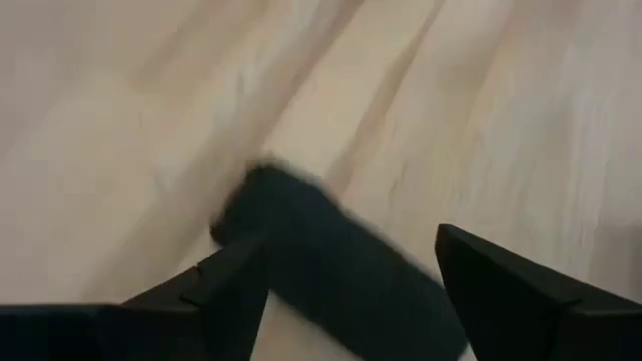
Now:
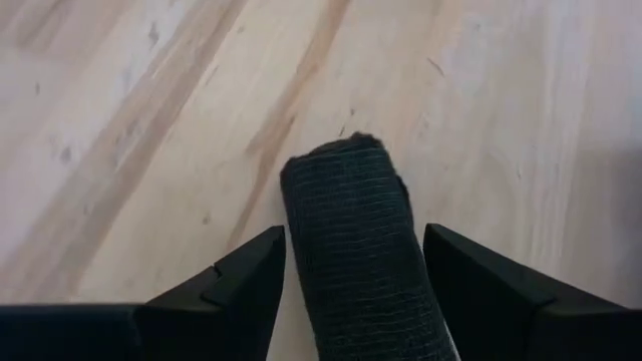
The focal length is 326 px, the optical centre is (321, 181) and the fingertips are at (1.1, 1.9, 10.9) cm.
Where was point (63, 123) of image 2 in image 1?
[158, 153]
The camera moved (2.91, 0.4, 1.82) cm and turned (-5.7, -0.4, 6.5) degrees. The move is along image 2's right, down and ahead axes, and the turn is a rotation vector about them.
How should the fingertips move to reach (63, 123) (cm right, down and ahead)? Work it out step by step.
In image 1: (158, 153)
Lens distortion: small
Corrected for the turn = (158, 153) rotated by (5.7, 0.4, -6.5) degrees = (155, 139)
Disparity in x = 155 - 63 = 92 px
Pixels from centre = 155 - 321 = -166 px
Depth = (focal length * move right - pixels from centre * move ahead) / disparity = (326 * 2.91 - (-166) * 1.82) / 92 = (948.66 - (-302.12)) / 92 = 1250.78 / 92 = 13.6 cm
Right of the camera = (x - centre x) * depth / focal length = (63 - 321) * 13.6 / 326 = -10.8 cm
Down from the camera = (y - centre y) * depth / focal length = (123 - 181) * 13.6 / 326 = -2.4 cm
Offset = (right, down, depth) - fingertips = (-10.8, -2.4, 13.6) - (1.1, 1.9, 10.9) = (-11.9, -4.3, 2.7) cm
Between the fingers? no
